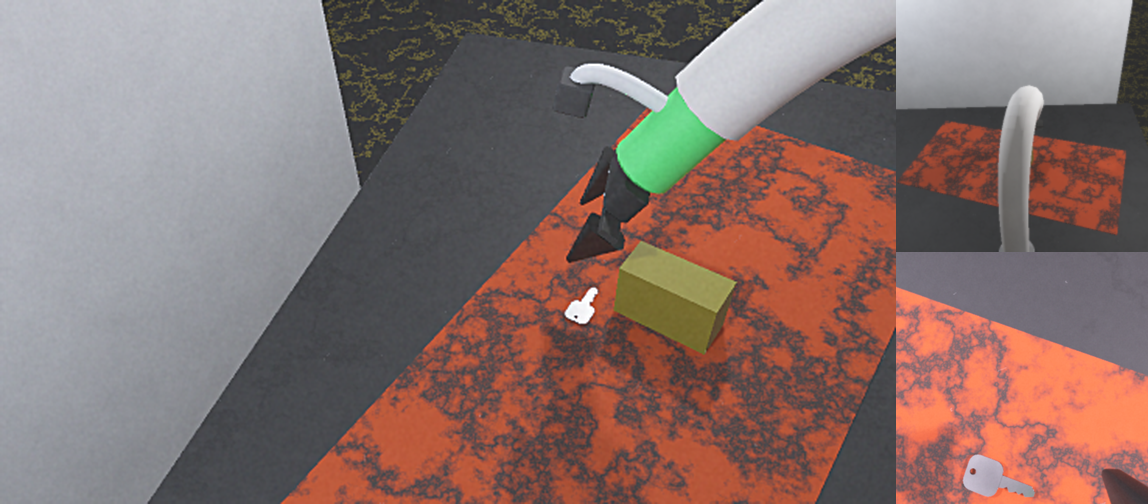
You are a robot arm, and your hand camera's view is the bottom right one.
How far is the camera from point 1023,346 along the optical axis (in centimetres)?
20.9

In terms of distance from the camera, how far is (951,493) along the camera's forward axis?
19.4cm

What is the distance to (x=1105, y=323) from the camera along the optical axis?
211 millimetres

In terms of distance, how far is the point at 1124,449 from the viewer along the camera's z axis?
19.5 cm

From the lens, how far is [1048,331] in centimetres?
21.2

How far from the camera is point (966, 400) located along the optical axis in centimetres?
20.5

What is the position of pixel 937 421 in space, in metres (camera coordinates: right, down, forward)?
(-0.055, 0.028, 0.203)

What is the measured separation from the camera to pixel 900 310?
21.9cm

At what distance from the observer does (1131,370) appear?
0.20 m

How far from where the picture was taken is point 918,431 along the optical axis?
20.3 cm

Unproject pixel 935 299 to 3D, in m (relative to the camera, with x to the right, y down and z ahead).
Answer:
(-0.060, -0.055, 0.220)

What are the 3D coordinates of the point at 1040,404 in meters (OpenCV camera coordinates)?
(0.011, 0.017, 0.202)

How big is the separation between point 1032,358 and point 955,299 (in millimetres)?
69
